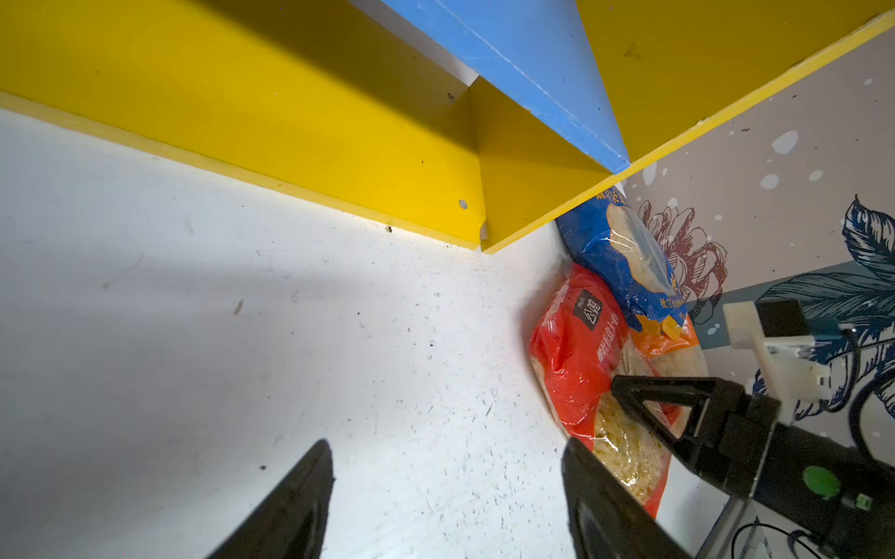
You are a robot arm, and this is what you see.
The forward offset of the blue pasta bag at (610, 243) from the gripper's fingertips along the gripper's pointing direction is 28.7 centimetres.
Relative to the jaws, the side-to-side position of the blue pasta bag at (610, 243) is 20.2 centimetres to the right.
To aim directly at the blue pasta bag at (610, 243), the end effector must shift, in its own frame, down.
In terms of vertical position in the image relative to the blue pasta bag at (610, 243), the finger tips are further down.
